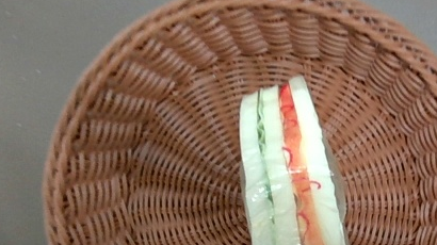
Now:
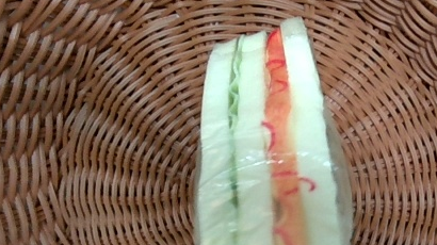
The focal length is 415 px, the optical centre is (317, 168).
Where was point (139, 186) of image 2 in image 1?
[188, 199]
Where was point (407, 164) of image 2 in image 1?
[382, 173]
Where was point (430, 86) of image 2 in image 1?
[395, 117]
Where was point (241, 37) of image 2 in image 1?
[261, 90]
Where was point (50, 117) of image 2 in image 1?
[124, 152]
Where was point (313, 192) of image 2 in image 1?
[320, 189]
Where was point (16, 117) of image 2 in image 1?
[103, 153]
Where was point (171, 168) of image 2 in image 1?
[212, 184]
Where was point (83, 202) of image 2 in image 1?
[146, 213]
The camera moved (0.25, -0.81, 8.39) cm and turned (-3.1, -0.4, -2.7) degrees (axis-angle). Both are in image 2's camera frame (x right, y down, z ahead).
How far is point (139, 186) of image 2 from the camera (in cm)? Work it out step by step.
Same point in image 1: (188, 199)
Lens distortion: small
With the camera's turn undone = (188, 199) rotated by (3.1, 0.4, 2.7) degrees = (191, 170)
Shift in x = 191 - 139 = 52 px
Pixels from centre = 191 - 317 = -126 px
Depth = (focal length × move right - pixels from centre × move ahead) / shift = (415 × 0.25 - (-126) × 8.39) / 52 = (103.75 - (-1057.14)) / 52 = 1160.89 / 52 = 22.3 cm
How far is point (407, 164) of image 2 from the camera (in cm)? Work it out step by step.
Same point in image 1: (382, 173)
Lens distortion: small
With the camera's turn undone = (382, 173) rotated by (3.1, 0.4, 2.7) degrees = (385, 154)
Shift in x = 385 - 407 = -22 px
Pixels from centre = 385 - 317 = 68 px
Depth = (focal length × move right - pixels from centre × move ahead) / shift = (415 × 0.25 - 68 × 8.39) / (-22) = (103.75 - 570.52) / (-22) = -466.77 / (-22) = 21.2 cm
